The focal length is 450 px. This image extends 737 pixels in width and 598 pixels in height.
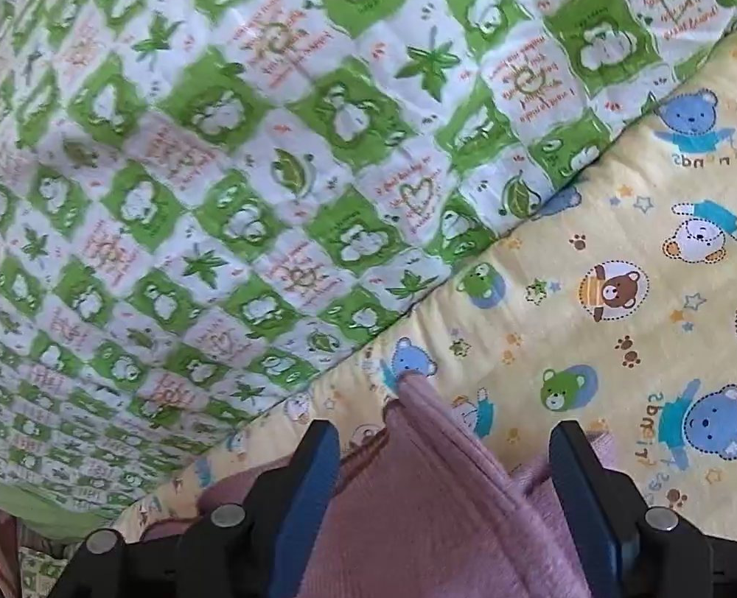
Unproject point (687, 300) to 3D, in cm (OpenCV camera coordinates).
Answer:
(12.5, 0.0, 14.7)

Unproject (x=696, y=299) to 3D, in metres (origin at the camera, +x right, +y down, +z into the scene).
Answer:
(0.127, -0.001, 0.144)

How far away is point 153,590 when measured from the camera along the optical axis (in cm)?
6.5

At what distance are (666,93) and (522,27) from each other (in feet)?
0.234

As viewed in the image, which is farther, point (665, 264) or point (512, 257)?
point (512, 257)

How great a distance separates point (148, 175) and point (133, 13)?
0.083m

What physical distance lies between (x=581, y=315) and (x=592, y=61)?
0.115 meters

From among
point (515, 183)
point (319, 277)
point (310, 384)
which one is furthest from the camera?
point (310, 384)

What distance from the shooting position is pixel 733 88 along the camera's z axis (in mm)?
136

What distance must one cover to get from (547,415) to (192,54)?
21.5cm

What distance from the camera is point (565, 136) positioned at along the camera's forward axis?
0.186 m

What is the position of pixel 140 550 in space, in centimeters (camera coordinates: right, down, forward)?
(-4.7, 4.8, 7.2)

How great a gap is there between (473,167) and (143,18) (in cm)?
17.5

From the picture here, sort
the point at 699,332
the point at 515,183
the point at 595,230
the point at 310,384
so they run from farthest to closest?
the point at 310,384
the point at 515,183
the point at 595,230
the point at 699,332

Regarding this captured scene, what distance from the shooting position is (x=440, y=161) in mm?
196

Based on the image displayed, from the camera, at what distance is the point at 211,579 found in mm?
61

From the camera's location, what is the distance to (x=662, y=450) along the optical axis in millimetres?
131

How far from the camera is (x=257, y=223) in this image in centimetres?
22.4

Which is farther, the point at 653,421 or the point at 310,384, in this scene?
the point at 310,384

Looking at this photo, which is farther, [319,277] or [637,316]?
[319,277]

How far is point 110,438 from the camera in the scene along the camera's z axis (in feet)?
1.237

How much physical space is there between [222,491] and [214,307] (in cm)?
16.4

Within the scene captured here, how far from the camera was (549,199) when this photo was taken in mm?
208
